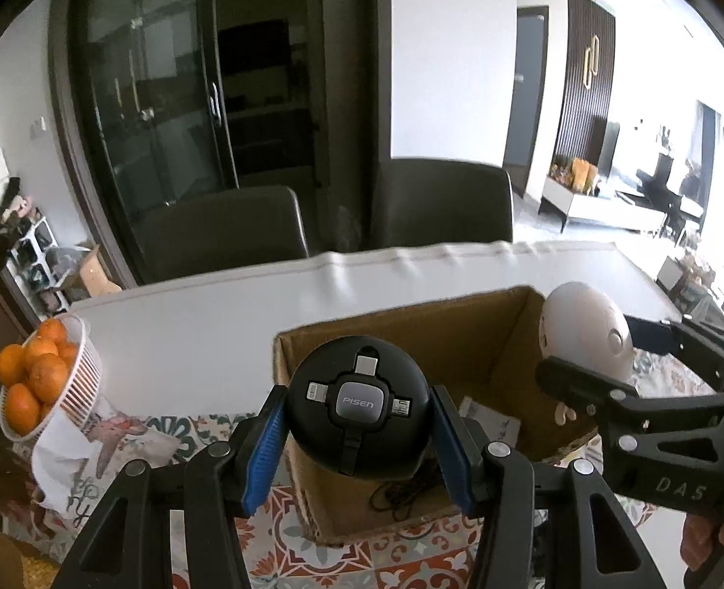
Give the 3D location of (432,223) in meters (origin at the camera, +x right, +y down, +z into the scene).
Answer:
(0.179, -0.180, 0.738)

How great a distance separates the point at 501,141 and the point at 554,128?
1.410m

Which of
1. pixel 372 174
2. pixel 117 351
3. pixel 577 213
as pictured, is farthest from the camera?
pixel 577 213

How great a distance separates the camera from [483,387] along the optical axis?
1.111 feet

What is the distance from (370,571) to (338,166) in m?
1.582

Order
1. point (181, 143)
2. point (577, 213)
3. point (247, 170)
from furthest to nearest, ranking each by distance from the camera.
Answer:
1. point (247, 170)
2. point (577, 213)
3. point (181, 143)

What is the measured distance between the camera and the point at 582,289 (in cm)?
12.5

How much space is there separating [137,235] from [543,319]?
6.023ft

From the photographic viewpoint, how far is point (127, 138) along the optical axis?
98.4cm

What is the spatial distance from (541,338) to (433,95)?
1337 millimetres

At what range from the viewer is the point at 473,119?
3.911 feet

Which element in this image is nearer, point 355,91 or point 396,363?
point 396,363

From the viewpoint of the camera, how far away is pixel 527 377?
27.4 cm

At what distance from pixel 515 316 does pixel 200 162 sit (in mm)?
1457

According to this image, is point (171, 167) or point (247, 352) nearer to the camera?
point (247, 352)

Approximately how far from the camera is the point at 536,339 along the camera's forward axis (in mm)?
256

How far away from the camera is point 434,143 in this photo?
125.6 cm

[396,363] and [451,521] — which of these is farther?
[451,521]

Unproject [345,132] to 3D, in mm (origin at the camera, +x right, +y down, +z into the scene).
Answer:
(-79, -811, 1351)

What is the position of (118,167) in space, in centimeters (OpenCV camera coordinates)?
(-122.2, -67.4, 105.5)

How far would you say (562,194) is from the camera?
2.074 metres

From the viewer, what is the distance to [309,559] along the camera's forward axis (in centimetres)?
20.2

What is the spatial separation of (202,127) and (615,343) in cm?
151.6
